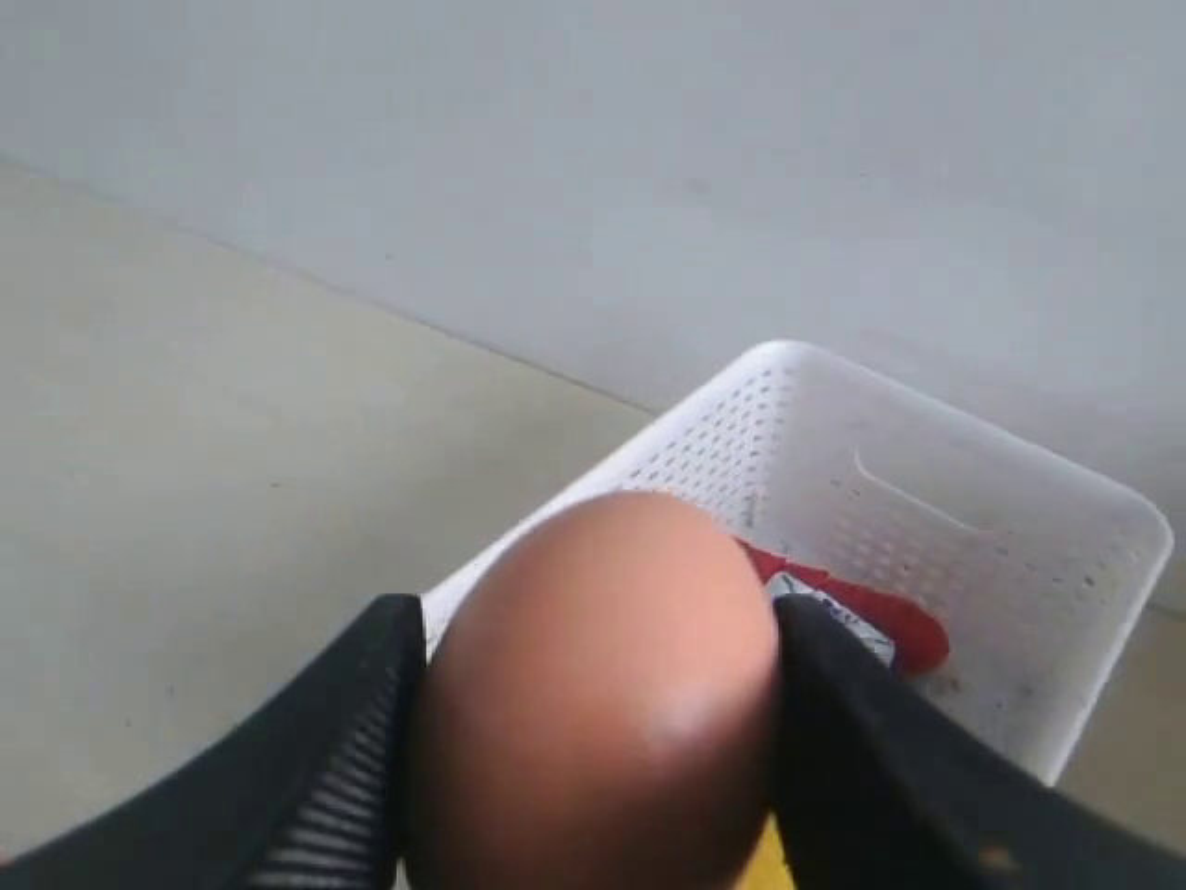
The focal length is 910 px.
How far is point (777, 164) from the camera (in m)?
0.355
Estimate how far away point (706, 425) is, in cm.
33.5
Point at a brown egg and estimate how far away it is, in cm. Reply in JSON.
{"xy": [595, 727], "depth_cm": 8.9}
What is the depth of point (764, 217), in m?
0.370
